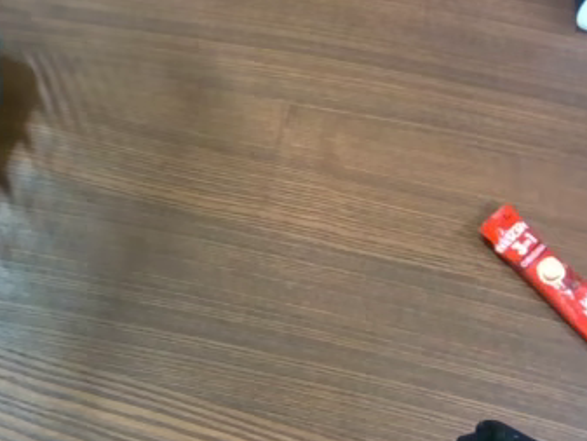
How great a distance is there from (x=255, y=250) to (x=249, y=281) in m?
0.022

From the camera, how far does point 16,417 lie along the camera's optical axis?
31.6 cm

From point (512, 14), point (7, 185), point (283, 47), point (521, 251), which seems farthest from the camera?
point (512, 14)

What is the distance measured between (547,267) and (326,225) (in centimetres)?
14.4

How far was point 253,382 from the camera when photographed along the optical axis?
34.9 centimetres

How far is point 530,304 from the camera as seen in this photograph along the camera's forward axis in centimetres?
39.9

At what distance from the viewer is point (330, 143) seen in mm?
422

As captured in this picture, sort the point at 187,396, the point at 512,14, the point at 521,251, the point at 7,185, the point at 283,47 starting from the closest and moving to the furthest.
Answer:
the point at 187,396, the point at 7,185, the point at 521,251, the point at 283,47, the point at 512,14

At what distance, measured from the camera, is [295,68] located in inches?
17.42

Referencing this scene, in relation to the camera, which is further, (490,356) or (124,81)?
(124,81)

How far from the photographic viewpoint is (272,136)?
1.368ft

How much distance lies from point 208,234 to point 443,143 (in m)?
0.185

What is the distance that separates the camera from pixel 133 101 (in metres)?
0.410

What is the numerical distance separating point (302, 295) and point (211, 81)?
176mm

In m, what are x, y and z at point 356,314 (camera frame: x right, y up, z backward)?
(0.039, -0.062, -0.377)

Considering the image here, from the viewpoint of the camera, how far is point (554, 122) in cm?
45.9

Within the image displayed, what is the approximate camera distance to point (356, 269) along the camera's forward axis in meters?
0.388

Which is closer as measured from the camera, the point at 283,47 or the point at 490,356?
the point at 490,356

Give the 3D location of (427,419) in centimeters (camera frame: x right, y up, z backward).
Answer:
(8.1, -12.3, -35.9)

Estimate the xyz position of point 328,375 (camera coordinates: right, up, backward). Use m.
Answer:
(0.021, -0.098, -0.359)

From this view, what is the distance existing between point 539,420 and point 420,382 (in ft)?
0.247

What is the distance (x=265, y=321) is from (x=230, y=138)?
13.5 cm

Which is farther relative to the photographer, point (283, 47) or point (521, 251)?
point (283, 47)
